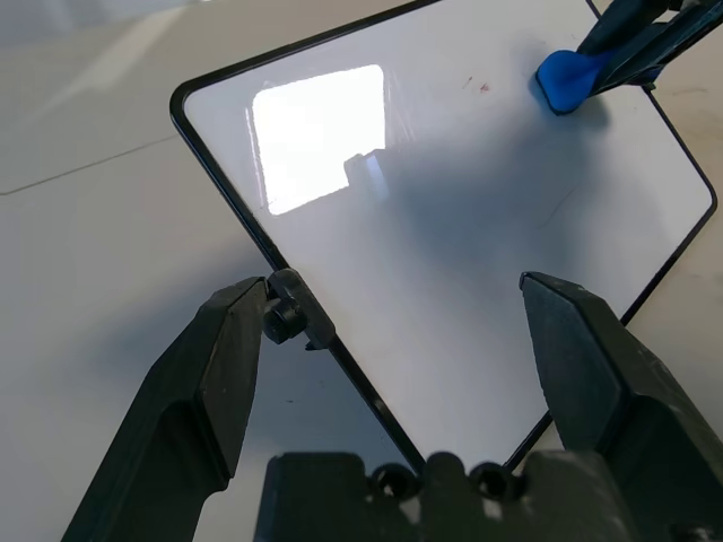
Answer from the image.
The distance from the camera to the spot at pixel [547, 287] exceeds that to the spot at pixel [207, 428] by 29 mm.
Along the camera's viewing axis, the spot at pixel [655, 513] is 72 mm out.
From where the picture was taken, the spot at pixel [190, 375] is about 78 mm away.
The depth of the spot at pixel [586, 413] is 85 mm.
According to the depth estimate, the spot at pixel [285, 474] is 61 mm from the camera.
